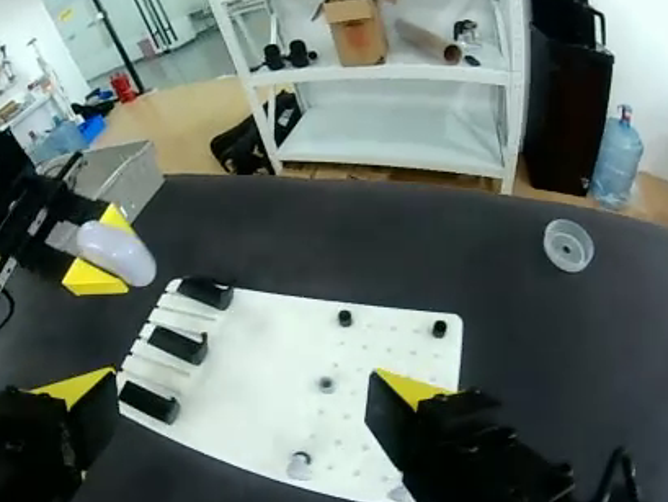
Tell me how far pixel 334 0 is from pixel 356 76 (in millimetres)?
309

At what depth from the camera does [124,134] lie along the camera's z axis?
268.8 cm

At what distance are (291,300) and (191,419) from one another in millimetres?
140

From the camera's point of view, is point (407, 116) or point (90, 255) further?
point (407, 116)

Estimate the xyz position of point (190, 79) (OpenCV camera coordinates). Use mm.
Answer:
(-1554, -2013, 3384)

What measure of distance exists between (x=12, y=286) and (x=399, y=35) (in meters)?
1.713

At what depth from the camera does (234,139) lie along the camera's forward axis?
6.095 feet

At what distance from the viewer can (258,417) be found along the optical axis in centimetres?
24.1

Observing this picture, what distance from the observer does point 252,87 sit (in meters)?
1.381

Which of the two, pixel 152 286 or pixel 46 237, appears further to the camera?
pixel 152 286

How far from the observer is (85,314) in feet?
1.110

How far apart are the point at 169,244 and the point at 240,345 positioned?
19.6cm

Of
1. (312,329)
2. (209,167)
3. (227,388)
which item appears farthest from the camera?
(209,167)

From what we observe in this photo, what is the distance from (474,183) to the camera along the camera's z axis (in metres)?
1.531

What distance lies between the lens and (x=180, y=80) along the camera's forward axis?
11.190 feet

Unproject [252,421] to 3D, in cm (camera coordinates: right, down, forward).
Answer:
(-5.8, 13.2, 24.0)

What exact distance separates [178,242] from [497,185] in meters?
1.513

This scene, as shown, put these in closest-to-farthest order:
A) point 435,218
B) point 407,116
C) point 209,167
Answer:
point 435,218 < point 407,116 < point 209,167

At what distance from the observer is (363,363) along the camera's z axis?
26.5 cm

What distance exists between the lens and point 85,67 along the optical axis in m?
3.344

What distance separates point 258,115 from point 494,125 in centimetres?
118.9

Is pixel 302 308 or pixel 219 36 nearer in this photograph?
pixel 302 308

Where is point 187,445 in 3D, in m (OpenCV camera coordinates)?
(-0.110, 0.159, 0.228)
